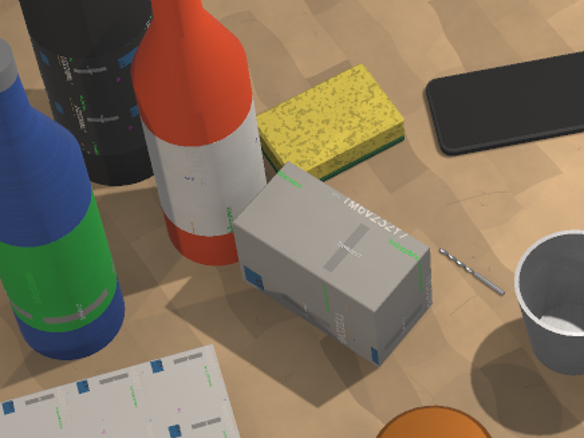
Report the point-to-point distance between the sponge at (331, 125) and the spot at (352, 249). [m] Answer in a sentence.
distance from the sponge at (331, 125) to the spot at (352, 249) is roughly 0.15m
From where this photo was taken, how far away is the cup at (575, 299)? [m] Answer in a sentence.
The distance between the camera and the cup at (575, 299) comes out to 1.47m.
The cup at (575, 299) is how far from the phone at (527, 102)? [m] Answer in a sentence.
Measured point to point, the phone at (527, 102) and the cup at (575, 299) are 0.17m apart.
How far is the phone at (527, 102) from where the picture was taken? [m] Answer in a sentence.
The phone at (527, 102) lies at roughly 1.56m from the camera.
So how far away from us is the spot at (156, 135) in this picture? [m] Answer in a sentence.
The spot at (156, 135) appears at a camera distance of 1.40m.
